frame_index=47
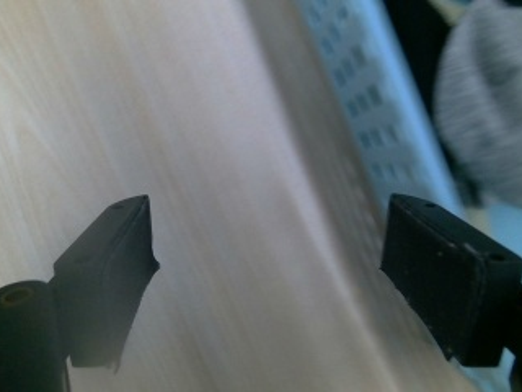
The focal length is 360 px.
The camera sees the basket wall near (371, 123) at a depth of 154 mm.
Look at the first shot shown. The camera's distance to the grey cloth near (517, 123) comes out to 177 mm.
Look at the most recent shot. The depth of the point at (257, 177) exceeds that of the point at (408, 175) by 46 mm.
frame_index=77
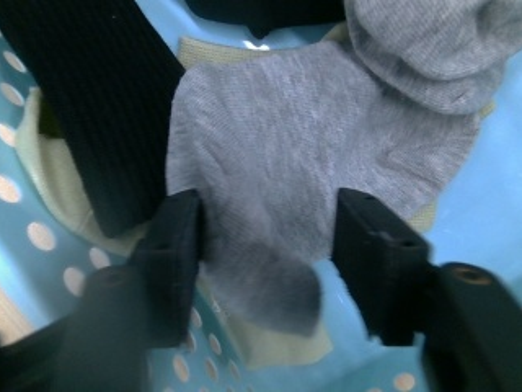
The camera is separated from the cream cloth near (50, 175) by 97 mm.
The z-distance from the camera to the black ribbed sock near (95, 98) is 109 mm.
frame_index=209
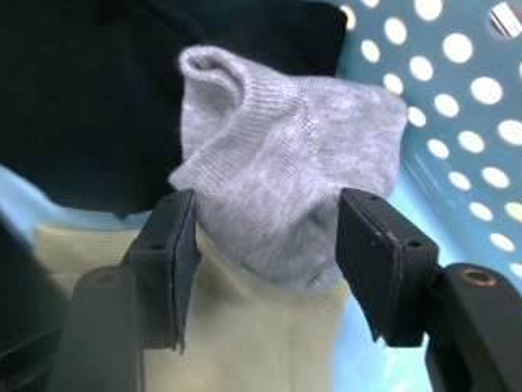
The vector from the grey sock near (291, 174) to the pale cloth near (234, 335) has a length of 82 mm.
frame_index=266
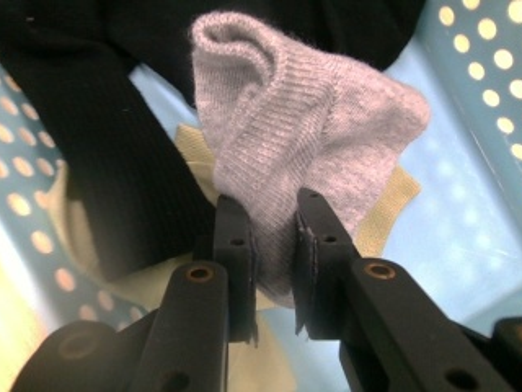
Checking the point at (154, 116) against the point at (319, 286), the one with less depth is the point at (319, 286).
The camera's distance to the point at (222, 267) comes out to 74 mm.
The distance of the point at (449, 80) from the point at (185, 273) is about 183 mm.
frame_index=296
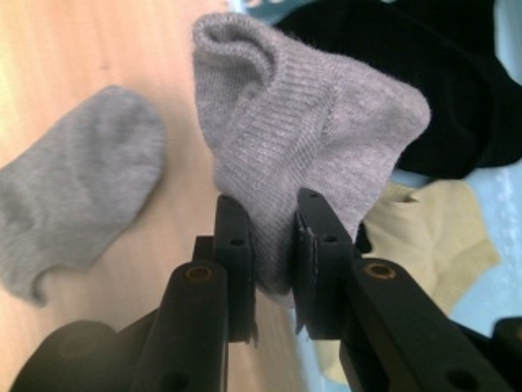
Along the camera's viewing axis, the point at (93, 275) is 220 mm out.
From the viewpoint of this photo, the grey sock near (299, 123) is 92 mm away.
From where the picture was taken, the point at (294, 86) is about 89 mm away.
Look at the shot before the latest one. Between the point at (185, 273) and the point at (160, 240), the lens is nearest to the point at (185, 273).
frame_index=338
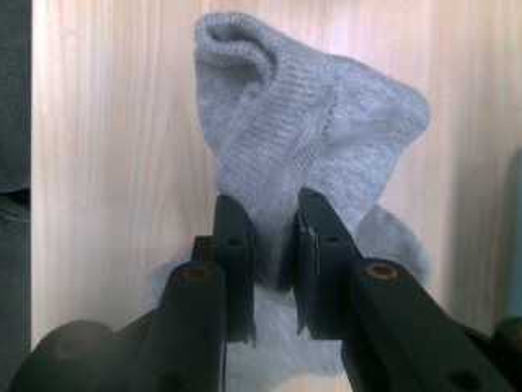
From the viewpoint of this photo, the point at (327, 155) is 116 mm away.
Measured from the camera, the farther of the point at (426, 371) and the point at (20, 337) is the point at (20, 337).
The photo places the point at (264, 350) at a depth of 157 mm.
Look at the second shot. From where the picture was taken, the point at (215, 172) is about 92 mm away.
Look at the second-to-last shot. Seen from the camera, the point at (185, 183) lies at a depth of 225 mm.
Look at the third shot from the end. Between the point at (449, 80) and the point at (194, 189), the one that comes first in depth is the point at (194, 189).
